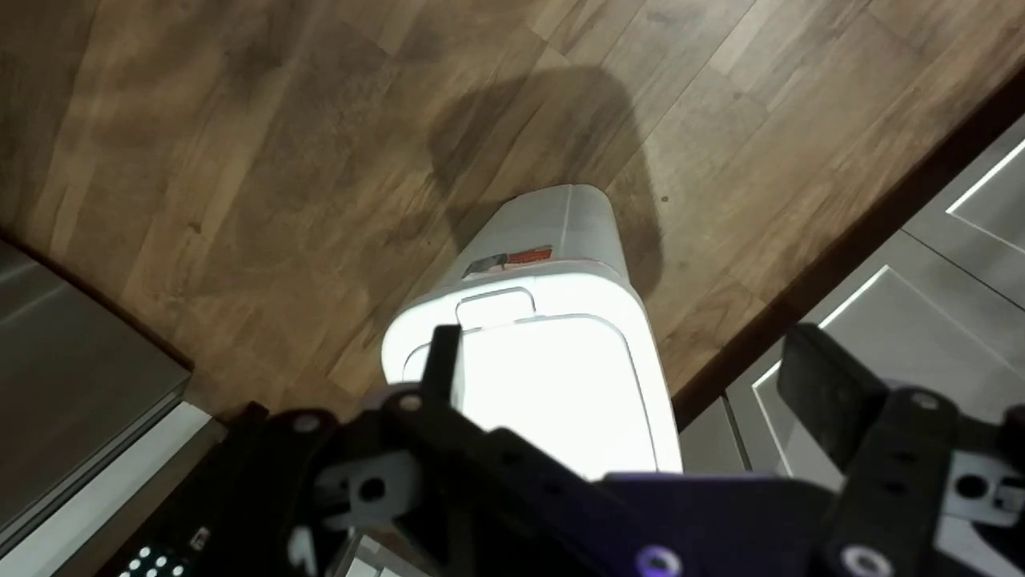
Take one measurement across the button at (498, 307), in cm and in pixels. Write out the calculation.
Real size ≈ 8.7 cm
Edges: (456, 317), (533, 300)
Size in the image = √((533 - 456)² + (317 - 300)²) = 79 px
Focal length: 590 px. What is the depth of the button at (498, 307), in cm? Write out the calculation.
Distance from the camera = focal length · real size / size in the image = 590 · 8.7 / 79 = 65.0 cm
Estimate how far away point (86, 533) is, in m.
1.147
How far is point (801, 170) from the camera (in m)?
1.087
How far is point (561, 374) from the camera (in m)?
0.646
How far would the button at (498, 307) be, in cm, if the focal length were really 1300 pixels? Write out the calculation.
Distance from the camera = focal length · real size / size in the image = 1300 · 8.7 / 79 = 143.2 cm
